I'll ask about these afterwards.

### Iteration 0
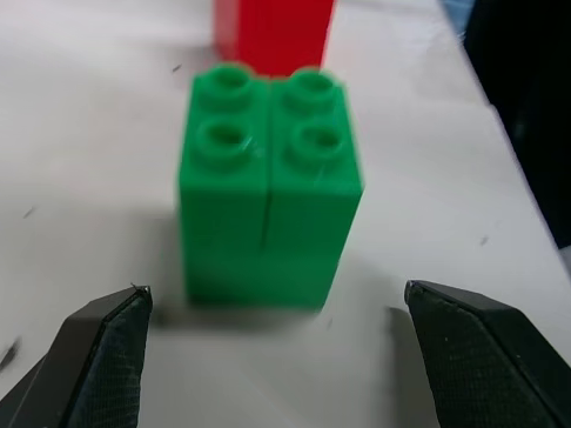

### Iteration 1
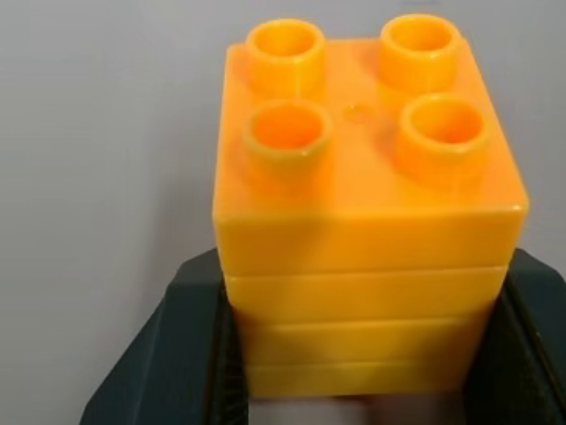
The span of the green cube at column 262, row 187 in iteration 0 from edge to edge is 0.031 m.
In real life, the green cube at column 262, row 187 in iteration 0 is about 0.047 m long.
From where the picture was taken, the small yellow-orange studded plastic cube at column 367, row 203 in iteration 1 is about 0.065 m away.
